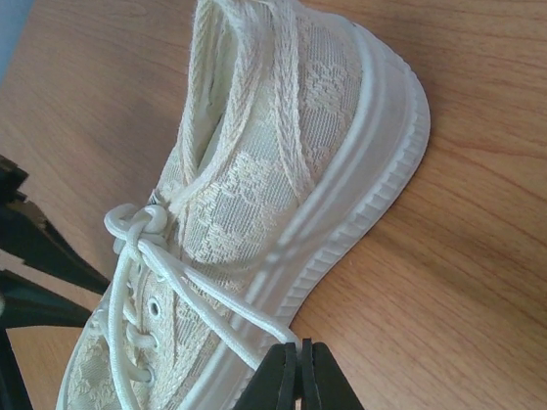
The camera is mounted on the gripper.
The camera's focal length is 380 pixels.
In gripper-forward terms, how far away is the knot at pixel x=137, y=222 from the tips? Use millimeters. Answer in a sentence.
For the fingertips to be even with the knot at pixel x=137, y=222, the arm must advance 51 millimeters.
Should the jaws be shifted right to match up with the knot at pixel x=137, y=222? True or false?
false
